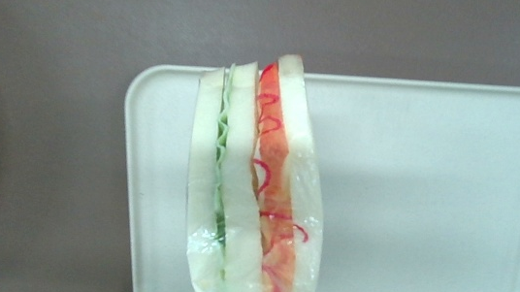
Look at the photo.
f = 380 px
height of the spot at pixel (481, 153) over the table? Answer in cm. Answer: 0.0 centimetres.
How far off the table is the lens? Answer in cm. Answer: 32.0 centimetres.
